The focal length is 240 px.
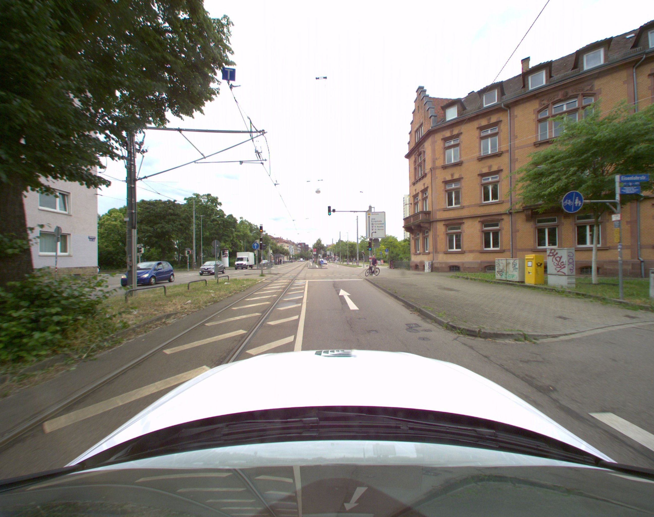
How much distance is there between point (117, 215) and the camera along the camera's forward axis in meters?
40.1

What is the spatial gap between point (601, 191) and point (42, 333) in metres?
15.4

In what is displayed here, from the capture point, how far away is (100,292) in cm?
451

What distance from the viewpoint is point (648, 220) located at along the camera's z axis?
1413 cm

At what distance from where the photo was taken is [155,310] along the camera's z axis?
6.51 metres

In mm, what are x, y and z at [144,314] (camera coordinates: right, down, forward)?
(-4611, 1402, 6034)

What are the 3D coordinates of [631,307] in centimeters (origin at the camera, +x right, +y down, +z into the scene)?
(781, 130, 637)

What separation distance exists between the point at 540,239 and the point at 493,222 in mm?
3150

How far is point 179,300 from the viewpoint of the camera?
8.14 m

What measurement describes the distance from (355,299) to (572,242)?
1668 centimetres

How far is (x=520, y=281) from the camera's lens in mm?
10924

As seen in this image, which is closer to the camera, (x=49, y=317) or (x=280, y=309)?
(x=49, y=317)

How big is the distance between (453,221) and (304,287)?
15.0 m

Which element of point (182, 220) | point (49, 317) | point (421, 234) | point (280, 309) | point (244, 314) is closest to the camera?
point (49, 317)

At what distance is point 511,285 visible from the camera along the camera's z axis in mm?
10617

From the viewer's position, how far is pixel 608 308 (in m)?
6.39

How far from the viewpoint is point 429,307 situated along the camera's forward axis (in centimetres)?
671

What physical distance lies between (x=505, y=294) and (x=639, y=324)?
3.15 meters

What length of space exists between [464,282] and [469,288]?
2.43m

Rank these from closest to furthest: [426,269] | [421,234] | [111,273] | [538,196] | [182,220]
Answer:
[111,273] < [538,196] < [426,269] < [421,234] < [182,220]

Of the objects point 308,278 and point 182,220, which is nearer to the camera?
point 308,278

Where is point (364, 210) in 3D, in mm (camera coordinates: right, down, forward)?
(3048, -4257, 22710)

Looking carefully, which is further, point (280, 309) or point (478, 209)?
point (478, 209)
